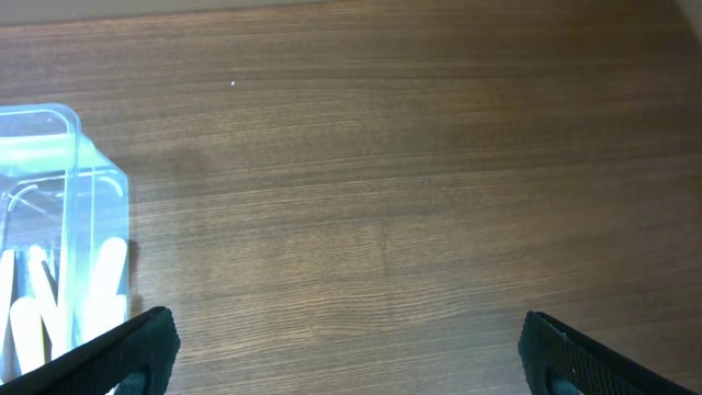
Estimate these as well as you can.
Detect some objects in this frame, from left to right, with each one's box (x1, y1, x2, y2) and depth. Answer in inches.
1. clear plastic bin: [0, 104, 129, 382]; 12.0 in
2. white plastic utensil: [10, 297, 45, 374]; 11.5 in
3. white plastic utensil: [27, 246, 67, 360]; 12.0 in
4. white plastic utensil: [89, 237, 127, 298]; 12.0 in

